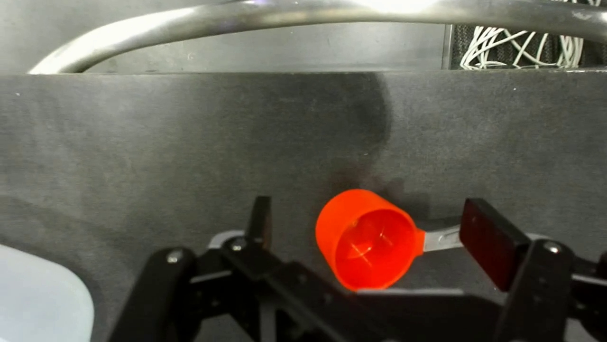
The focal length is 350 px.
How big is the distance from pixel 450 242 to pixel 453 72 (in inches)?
3.97

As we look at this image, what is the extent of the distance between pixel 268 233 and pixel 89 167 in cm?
15.7

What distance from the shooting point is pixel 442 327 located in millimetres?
82

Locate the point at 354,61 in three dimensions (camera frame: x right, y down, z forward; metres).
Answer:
(0.148, -0.317, 1.011)

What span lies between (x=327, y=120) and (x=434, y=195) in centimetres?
8.6

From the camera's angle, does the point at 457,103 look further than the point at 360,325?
Yes

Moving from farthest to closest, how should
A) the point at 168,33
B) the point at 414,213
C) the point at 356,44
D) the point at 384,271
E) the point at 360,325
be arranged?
the point at 356,44, the point at 168,33, the point at 414,213, the point at 384,271, the point at 360,325

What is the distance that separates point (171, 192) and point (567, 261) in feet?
0.68

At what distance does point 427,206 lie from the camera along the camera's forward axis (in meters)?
0.23

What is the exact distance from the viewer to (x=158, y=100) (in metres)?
0.21

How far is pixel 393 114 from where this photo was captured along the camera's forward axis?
212 mm

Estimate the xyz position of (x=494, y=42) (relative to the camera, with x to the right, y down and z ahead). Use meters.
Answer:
(0.532, -0.357, 0.974)

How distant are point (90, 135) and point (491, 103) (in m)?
0.25

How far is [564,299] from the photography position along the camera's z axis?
0.276ft

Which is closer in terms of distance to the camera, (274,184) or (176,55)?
(274,184)

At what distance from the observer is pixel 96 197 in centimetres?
23.0

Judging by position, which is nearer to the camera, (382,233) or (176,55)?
(382,233)

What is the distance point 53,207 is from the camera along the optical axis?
0.23 metres

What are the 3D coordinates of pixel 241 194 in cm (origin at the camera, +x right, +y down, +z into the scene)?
(-4.1, 1.6, 22.8)

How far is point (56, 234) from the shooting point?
23.9 cm

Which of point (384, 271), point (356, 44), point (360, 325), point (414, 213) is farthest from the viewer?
point (356, 44)

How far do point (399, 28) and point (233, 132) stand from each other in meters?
0.91

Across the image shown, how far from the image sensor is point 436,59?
100.9cm
